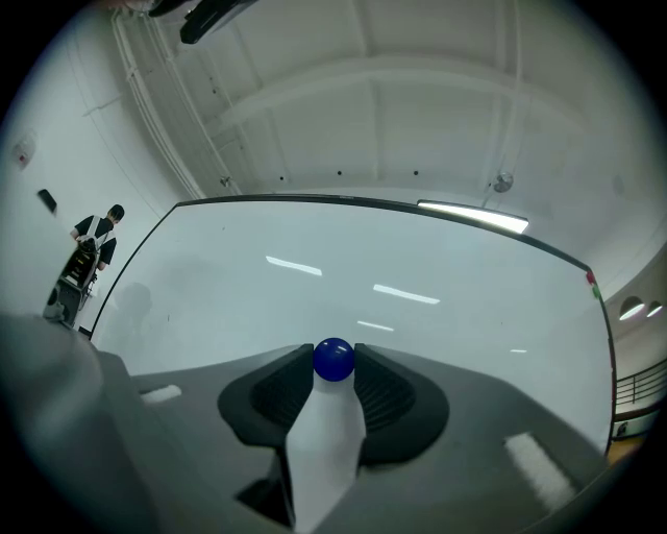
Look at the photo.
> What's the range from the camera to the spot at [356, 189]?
About 202.9 cm
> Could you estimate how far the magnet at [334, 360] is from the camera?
About 9.1 cm
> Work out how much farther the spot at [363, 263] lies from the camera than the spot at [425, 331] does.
About 4.7 cm
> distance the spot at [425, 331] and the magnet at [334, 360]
About 8.4 cm
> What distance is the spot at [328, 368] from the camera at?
About 9.0 cm
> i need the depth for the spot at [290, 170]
About 222.5 cm
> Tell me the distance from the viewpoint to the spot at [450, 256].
About 15.9 cm
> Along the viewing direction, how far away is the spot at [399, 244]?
About 17.5 cm
